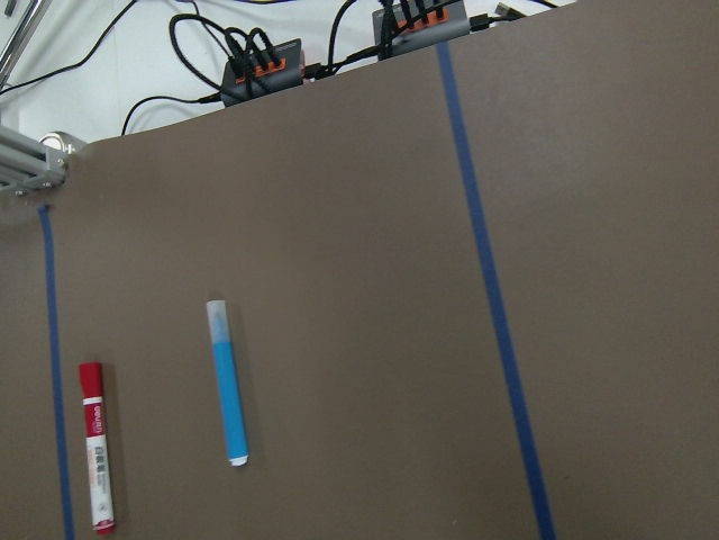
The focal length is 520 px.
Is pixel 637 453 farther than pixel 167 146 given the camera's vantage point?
No

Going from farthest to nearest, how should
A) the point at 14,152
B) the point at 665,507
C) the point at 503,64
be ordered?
the point at 14,152, the point at 503,64, the point at 665,507

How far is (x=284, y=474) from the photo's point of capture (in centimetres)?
40.6

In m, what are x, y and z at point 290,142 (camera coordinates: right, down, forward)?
(-0.060, -0.108, 0.447)

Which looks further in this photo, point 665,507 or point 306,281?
point 306,281

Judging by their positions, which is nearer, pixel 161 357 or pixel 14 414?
pixel 161 357

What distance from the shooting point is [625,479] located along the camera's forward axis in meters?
0.343

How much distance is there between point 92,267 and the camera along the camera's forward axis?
483 millimetres

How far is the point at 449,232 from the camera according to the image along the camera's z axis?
15.71 inches

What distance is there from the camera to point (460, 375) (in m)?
0.381

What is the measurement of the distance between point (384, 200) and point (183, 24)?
0.396m

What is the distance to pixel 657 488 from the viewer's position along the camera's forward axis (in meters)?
0.338

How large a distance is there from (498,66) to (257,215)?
0.754ft

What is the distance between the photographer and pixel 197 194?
46.5 cm

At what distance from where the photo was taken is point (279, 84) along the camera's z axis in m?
0.536

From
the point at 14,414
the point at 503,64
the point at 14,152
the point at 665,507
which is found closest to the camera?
the point at 665,507

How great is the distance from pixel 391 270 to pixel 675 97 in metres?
0.239

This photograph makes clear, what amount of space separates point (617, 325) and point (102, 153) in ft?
1.541

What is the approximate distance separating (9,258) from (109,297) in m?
0.129

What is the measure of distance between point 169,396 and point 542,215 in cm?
33.8

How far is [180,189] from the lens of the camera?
0.470m

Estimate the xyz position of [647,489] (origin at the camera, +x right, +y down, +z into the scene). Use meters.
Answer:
(0.189, 0.146, 0.339)

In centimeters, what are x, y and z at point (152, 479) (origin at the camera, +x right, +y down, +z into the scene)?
(-17.5, 17.8, 43.6)
